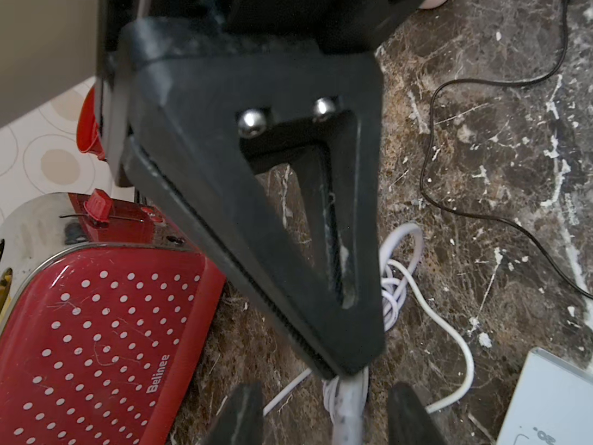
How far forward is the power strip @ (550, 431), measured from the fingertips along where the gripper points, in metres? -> Approximately 0.062 metres.
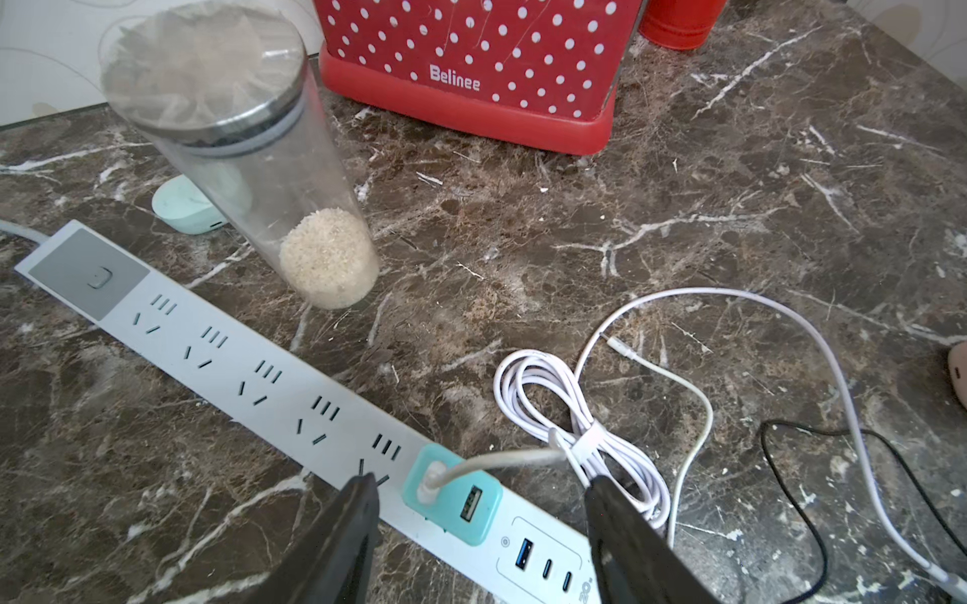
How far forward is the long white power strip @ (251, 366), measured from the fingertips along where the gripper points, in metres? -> Approximately 0.102 metres.
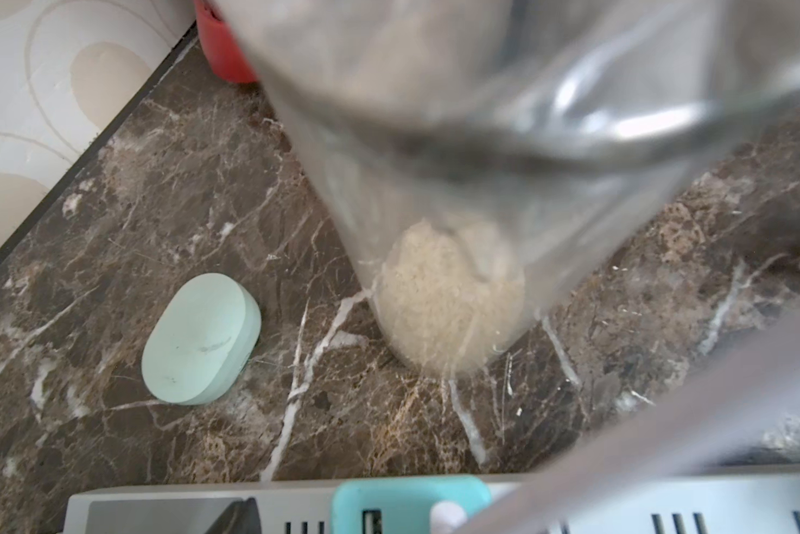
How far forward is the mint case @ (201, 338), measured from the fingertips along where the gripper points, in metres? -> Approximately 0.080 metres.
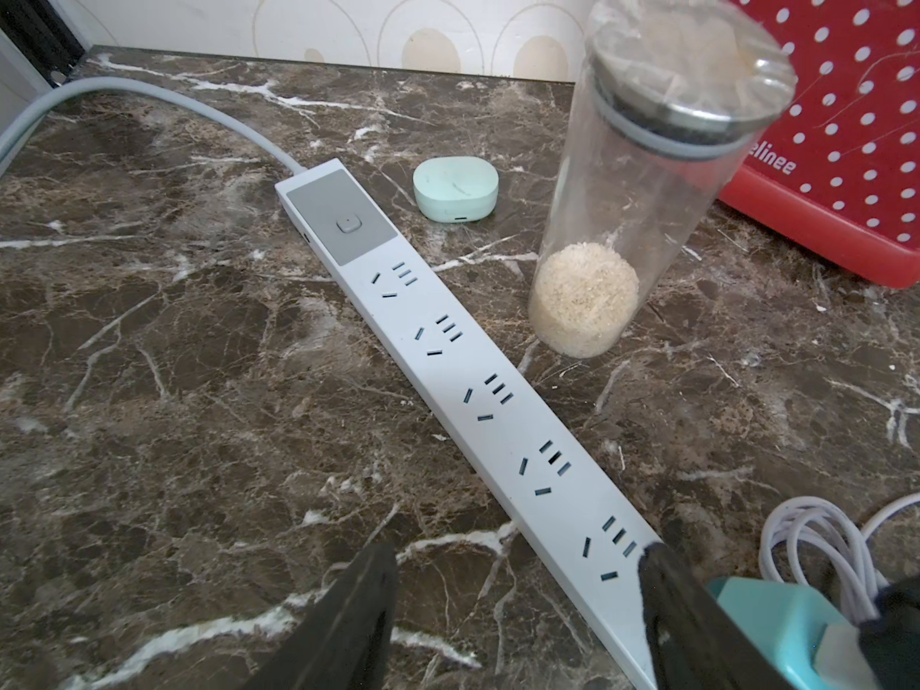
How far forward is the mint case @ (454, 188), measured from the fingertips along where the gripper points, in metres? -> Approximately 0.217 metres.
